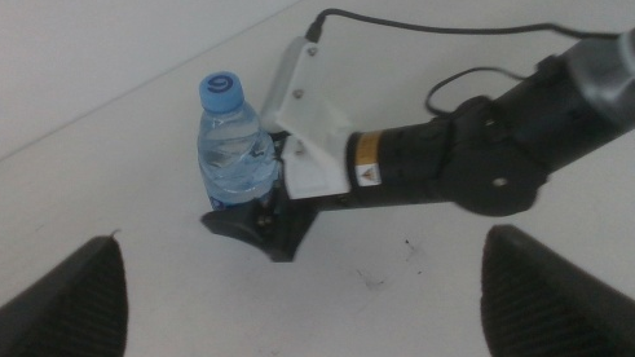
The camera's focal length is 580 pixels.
How far ahead of the fingertips, in the direction they point, is the bottle (cm)? Answer: ~30.6 centimeters
The bottle, left or right of the fingertips, and how much (cm)? Answer: left by 4.0 centimeters
